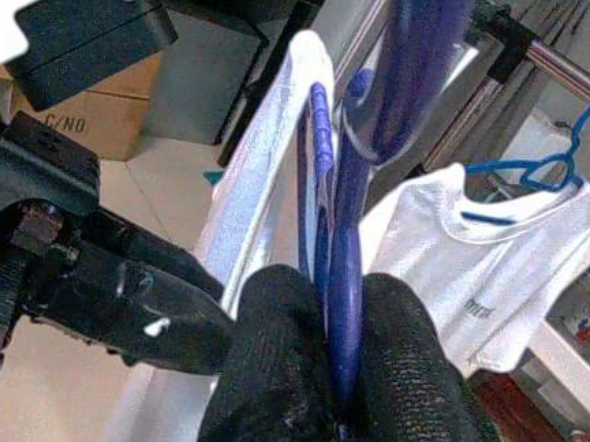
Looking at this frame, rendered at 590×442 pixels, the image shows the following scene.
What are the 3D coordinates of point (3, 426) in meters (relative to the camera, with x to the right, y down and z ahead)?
(-0.469, 0.330, 0.859)

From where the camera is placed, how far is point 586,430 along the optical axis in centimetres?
97.2

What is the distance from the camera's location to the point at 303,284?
0.082 m

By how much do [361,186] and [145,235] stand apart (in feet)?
0.404

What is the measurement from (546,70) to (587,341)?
640 millimetres

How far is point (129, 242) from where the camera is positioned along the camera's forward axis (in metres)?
0.174

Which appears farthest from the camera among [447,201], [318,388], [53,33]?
[447,201]

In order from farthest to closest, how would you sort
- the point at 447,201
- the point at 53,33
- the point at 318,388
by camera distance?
1. the point at 447,201
2. the point at 53,33
3. the point at 318,388

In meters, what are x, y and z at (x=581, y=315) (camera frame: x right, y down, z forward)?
(0.523, 0.174, 1.005)

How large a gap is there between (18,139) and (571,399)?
1076mm

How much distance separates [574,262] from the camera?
2.188 feet

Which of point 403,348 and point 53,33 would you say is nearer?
point 403,348

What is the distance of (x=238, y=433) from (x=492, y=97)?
1.952ft

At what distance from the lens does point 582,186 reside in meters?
0.606

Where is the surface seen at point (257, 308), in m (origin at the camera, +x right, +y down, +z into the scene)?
(-0.005, 0.012, 0.076)

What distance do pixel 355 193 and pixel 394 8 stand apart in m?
0.026

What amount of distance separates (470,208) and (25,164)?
1.602 ft

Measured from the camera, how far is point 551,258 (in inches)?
25.57

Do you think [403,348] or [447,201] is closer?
[403,348]

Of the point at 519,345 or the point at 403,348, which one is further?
the point at 519,345

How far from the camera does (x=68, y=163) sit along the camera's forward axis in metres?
0.157

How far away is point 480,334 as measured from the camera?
70.2 cm

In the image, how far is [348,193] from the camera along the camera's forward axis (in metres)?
0.075
